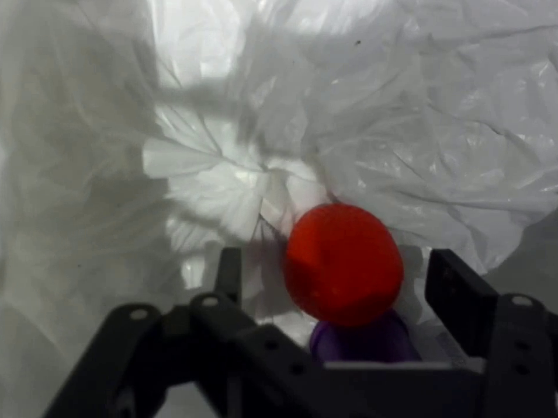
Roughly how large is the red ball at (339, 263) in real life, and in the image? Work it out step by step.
Real size ≈ 4.3 cm
Edges: (286, 250), (402, 279)
Size in pixels = √((402 - 286)² + (279 - 250)²) = 120 px
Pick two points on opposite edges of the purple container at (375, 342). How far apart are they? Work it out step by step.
Real size ≈ 4.1 cm
Edges: (310, 340), (408, 335)
Size in pixels = √((408 - 310)² + (340 - 335)²) = 98 px
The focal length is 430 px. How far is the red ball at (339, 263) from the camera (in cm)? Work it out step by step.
Distance from the camera = focal length × real size / size in pixels = 430 × 4.3 / 120 = 15.4 cm
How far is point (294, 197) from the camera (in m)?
0.174
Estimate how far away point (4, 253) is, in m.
0.179
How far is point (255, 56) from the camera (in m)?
0.156
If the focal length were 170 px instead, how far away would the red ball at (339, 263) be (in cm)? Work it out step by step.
Distance from the camera = focal length × real size / size in pixels = 170 × 4.3 / 120 = 6.1 cm
